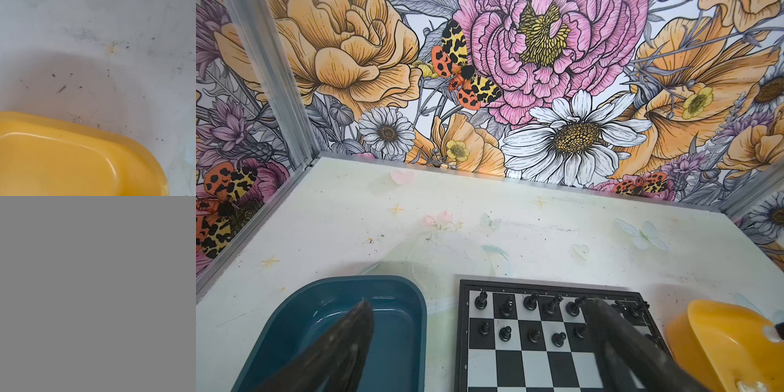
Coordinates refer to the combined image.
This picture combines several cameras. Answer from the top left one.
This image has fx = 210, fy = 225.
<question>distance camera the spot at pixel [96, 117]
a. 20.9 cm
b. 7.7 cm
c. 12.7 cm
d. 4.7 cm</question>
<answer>a. 20.9 cm</answer>
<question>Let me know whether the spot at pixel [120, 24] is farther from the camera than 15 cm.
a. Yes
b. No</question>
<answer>a. Yes</answer>
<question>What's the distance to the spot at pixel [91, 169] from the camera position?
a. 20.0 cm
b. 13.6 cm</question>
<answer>a. 20.0 cm</answer>
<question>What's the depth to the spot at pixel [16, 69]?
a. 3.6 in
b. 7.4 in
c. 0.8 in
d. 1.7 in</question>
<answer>b. 7.4 in</answer>
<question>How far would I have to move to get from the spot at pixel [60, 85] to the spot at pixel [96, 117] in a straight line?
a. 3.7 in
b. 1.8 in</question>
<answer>b. 1.8 in</answer>
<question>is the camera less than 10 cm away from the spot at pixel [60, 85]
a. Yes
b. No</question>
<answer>b. No</answer>
